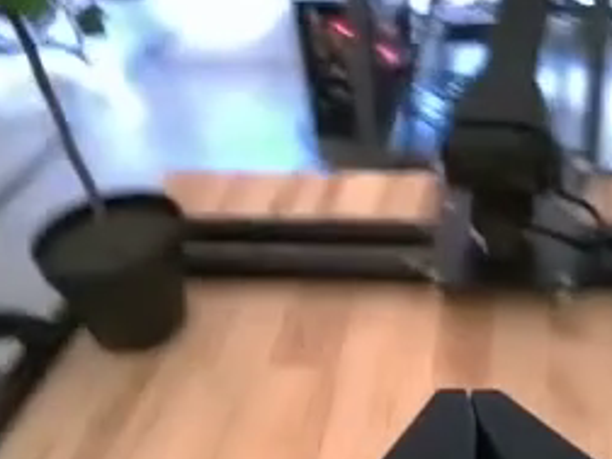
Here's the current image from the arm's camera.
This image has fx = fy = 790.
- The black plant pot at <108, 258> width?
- 10.6 cm
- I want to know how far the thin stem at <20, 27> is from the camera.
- Somewhere near 46.6 cm.
